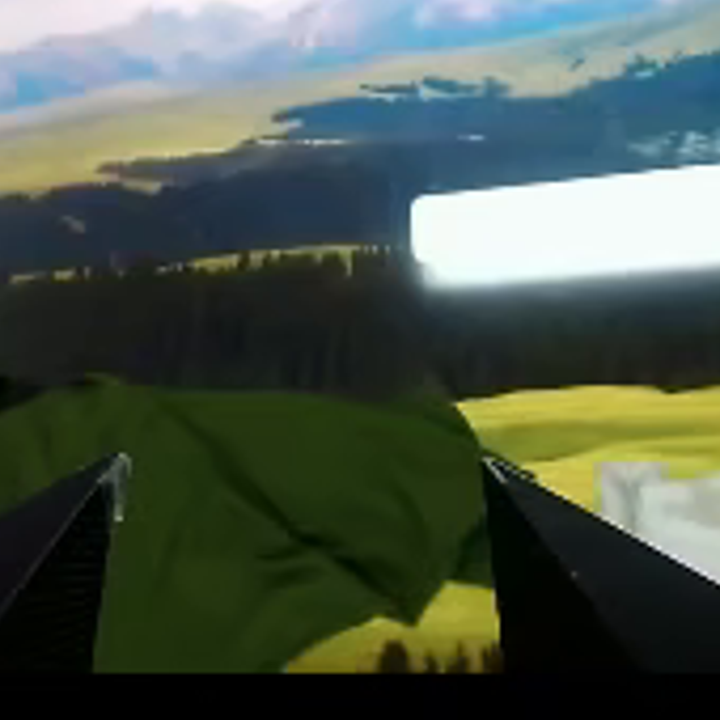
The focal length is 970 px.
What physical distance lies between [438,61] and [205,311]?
8.03 inches

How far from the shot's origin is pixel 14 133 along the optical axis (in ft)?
2.077

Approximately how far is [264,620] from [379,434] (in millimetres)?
111

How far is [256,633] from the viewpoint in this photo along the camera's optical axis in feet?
1.569

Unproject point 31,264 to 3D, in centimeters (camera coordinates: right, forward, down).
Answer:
(-20.9, 60.8, -6.1)

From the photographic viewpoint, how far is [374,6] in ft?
1.972

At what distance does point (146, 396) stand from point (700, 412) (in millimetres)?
292

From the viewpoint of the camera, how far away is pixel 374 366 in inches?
21.12

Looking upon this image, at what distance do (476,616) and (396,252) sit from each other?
0.680 ft

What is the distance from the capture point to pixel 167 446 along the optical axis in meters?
0.521

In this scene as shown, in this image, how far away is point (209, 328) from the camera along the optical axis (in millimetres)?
569

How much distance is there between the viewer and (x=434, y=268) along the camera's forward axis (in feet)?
1.797

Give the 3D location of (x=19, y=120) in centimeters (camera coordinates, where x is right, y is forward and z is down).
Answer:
(-22.6, 63.4, -15.9)

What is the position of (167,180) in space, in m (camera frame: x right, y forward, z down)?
(-0.121, 0.605, -0.113)

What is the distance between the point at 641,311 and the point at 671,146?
0.099 metres

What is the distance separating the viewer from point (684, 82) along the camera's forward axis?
1.813ft

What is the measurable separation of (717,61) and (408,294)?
0.211 m

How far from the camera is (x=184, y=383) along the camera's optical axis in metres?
0.558
